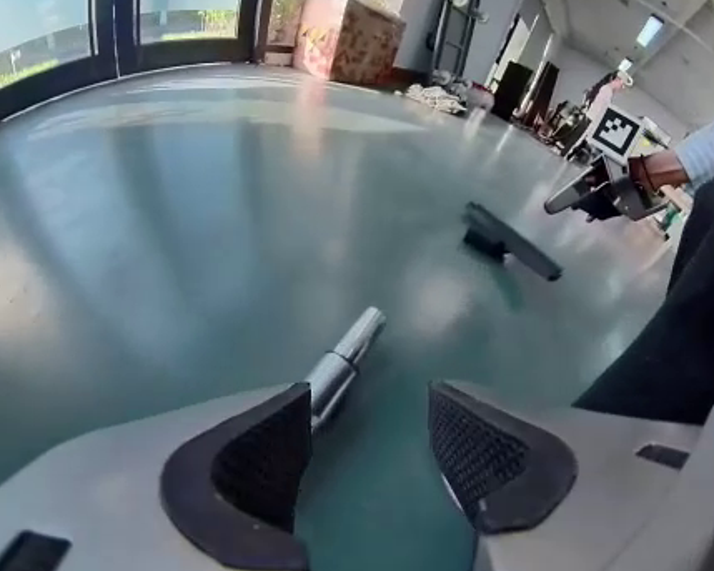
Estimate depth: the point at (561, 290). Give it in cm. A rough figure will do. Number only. 47
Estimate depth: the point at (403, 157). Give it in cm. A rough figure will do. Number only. 68
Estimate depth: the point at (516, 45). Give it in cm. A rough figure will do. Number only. 273
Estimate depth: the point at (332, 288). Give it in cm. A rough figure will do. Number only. 34
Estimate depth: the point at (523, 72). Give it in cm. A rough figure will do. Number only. 230
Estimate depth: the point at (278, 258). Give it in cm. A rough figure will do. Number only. 35
